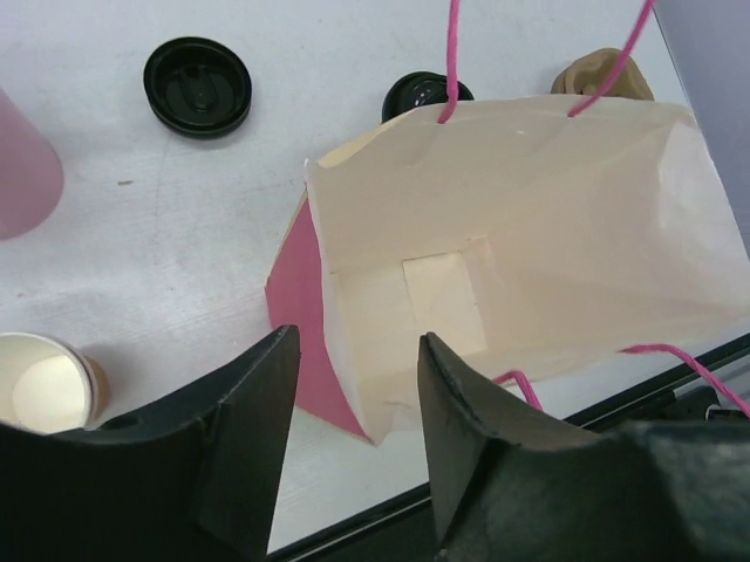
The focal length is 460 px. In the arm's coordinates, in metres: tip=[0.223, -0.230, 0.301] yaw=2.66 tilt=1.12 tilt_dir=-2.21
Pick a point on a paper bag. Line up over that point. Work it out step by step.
Paper bag: at (532, 234)
Going straight down, the gripper lands at: (341, 344)
Gap right in the picture ~ 0.190 m
Gap up in the picture ~ 0.106 m
Picture right, in the arm's axes = (cos(yaw), sin(yaw)) = (cos(2.66), sin(2.66)) = (-0.886, 0.463)
Picture up, in the arm's axes = (-sin(yaw), cos(yaw)) = (-0.463, -0.886)
Move = gap right * picture right + gap up * picture up = 0.190 * (-0.886, 0.463) + 0.106 * (-0.463, -0.886) = (-0.217, -0.006) m
Target = tip + move = (0.223, -0.230) + (-0.217, -0.006) = (0.006, -0.236) m
Distance to move = sqrt((-0.217)**2 + (-0.006)**2) = 0.217 m
Lined up to begin with (within 0.02 m)? 0.217 >= 0.02, so no
